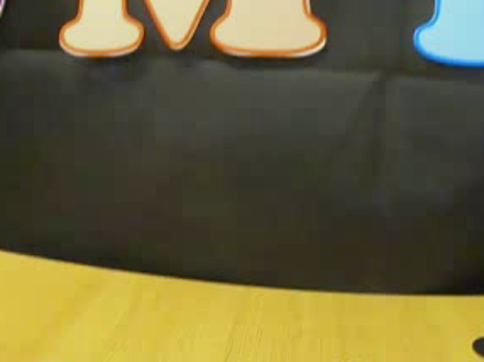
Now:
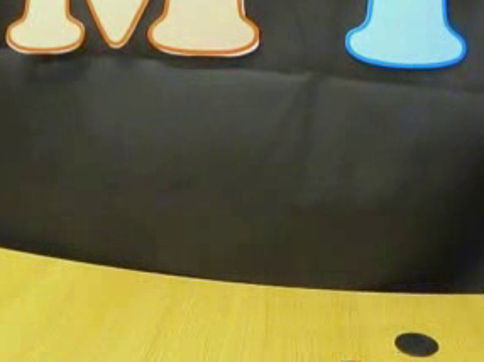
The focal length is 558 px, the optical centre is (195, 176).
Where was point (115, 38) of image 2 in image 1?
[176, 38]
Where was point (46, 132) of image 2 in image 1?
[104, 138]
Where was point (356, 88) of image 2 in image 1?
[425, 87]
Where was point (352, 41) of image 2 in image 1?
[421, 38]
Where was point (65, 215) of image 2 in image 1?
[125, 224]
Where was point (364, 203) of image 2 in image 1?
[436, 206]
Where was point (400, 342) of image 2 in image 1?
[477, 346]
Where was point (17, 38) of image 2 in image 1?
[71, 39]
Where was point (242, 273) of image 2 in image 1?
[311, 280]
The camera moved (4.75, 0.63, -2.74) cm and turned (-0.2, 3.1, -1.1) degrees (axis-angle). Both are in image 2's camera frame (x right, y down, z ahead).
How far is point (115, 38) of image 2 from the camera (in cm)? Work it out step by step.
Match in image 1: (176, 38)
Lens distortion: too large to triangulate
Depth ~ 70.9 cm
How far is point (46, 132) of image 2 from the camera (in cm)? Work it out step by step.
Match in image 1: (104, 138)
Lens distortion: too large to triangulate
Depth ~ 75.4 cm
